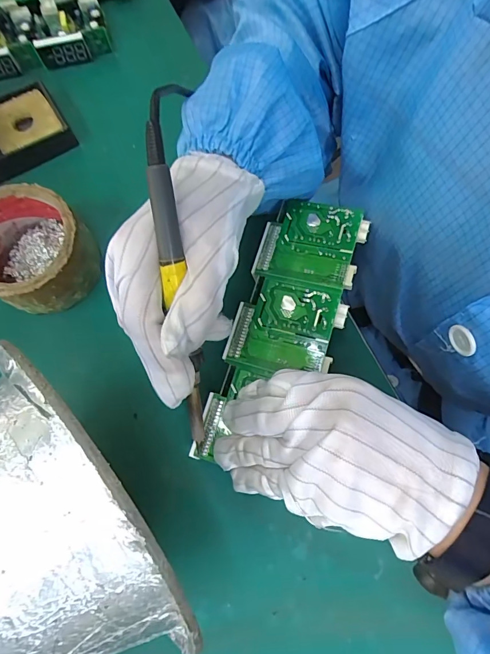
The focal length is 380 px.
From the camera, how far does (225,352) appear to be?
274 mm

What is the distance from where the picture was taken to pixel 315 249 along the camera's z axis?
28.3cm

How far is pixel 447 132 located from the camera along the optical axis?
0.213 m

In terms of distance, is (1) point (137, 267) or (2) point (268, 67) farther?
(2) point (268, 67)

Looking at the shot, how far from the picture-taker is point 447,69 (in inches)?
8.08

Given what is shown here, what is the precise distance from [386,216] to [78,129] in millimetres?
283

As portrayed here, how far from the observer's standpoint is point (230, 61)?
0.228m

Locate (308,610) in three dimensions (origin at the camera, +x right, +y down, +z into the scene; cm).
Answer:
(4.1, 18.3, 24.6)

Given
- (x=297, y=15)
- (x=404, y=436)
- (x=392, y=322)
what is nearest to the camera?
(x=404, y=436)

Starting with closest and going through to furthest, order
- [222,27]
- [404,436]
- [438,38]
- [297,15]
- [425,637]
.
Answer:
[404,436] < [438,38] < [425,637] < [297,15] < [222,27]

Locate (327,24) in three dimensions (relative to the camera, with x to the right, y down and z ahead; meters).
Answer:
(0.057, -0.211, 0.265)

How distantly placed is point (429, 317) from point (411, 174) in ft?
0.308

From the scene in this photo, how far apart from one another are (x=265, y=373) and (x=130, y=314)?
0.352 feet

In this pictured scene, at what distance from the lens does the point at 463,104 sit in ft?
0.662

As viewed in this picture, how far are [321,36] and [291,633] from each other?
1.326ft

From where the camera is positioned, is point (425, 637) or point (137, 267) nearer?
point (137, 267)

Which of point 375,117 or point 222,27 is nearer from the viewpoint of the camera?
point 375,117

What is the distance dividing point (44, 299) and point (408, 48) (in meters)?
0.288

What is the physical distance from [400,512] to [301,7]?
32.4 cm

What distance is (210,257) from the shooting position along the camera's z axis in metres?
0.201

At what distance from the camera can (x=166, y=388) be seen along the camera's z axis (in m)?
0.208

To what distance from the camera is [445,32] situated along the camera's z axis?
20.5 centimetres

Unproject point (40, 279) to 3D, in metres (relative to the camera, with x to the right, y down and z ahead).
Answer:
(-0.140, -0.032, 0.260)
